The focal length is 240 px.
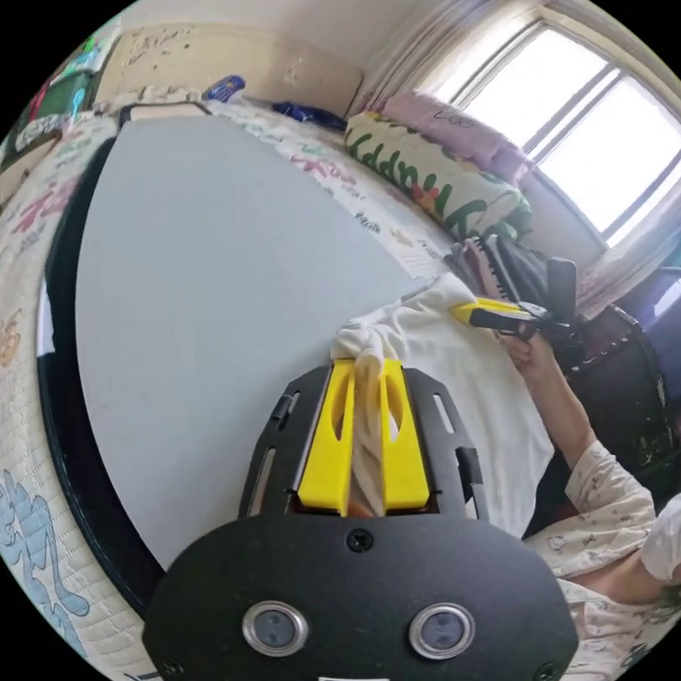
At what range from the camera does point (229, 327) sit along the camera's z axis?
23.1cm

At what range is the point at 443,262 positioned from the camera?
2.148 ft

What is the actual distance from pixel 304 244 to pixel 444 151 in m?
1.06

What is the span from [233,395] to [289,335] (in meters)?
0.09

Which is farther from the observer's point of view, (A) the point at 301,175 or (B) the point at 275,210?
(A) the point at 301,175

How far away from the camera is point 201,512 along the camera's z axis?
0.434ft

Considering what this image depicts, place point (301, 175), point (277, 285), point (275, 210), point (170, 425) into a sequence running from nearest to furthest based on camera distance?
point (170, 425) < point (277, 285) < point (275, 210) < point (301, 175)

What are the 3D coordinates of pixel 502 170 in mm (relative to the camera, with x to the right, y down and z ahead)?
(727, -818, 769)

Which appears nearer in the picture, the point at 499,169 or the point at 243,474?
the point at 243,474

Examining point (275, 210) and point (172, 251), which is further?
point (275, 210)

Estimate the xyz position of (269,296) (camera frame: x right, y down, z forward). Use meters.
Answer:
(-0.085, -0.052, 0.274)

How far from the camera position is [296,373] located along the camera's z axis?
231 millimetres

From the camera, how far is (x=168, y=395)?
0.560 ft

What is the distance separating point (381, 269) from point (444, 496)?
40.4 cm

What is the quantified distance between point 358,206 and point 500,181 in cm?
75.9

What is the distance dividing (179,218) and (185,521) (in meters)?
0.37

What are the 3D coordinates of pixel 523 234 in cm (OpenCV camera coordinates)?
(108.0, -66.6, 106.9)

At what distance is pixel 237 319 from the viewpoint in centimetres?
23.9

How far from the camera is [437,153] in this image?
0.86 m

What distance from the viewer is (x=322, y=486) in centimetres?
6.2

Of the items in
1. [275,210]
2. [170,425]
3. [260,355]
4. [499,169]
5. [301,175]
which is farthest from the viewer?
[499,169]

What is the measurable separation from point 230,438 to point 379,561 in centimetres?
17.3

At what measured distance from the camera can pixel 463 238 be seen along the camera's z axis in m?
0.89
